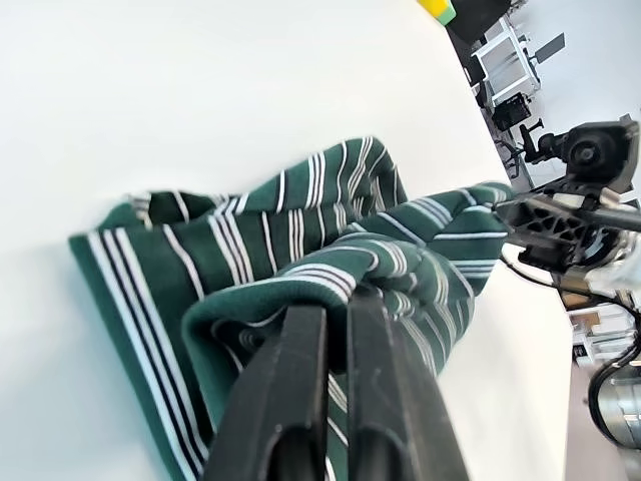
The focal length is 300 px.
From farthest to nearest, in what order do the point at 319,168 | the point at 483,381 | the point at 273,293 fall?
the point at 483,381, the point at 319,168, the point at 273,293

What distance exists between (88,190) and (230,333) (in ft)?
0.290

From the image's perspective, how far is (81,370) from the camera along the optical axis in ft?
0.342

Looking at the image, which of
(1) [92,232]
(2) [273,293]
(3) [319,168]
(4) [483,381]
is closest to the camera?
(2) [273,293]

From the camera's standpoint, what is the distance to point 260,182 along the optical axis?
0.176m

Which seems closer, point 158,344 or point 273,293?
point 273,293

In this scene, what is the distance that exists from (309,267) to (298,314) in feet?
0.059

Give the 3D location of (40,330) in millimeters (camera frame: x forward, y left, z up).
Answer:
(98, 94, -23)

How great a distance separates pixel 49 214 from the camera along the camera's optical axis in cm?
10.9

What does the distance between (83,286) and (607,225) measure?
0.977 ft

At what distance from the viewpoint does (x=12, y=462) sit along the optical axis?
86 mm

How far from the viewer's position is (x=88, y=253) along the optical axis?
0.103 meters

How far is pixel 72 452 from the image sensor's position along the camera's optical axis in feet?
0.312

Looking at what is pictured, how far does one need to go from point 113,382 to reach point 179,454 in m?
0.036

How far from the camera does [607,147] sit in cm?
20.6

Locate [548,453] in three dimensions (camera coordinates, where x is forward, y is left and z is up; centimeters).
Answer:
(37.1, -27.2, -23.7)

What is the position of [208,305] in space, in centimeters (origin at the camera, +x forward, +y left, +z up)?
(8.9, 3.5, -1.3)

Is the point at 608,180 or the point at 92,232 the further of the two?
the point at 608,180

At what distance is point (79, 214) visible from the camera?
115 mm

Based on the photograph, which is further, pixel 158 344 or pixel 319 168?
pixel 319 168

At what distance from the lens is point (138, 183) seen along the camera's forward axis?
0.131 metres

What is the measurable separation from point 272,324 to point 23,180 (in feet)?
0.350

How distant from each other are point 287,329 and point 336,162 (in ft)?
0.512
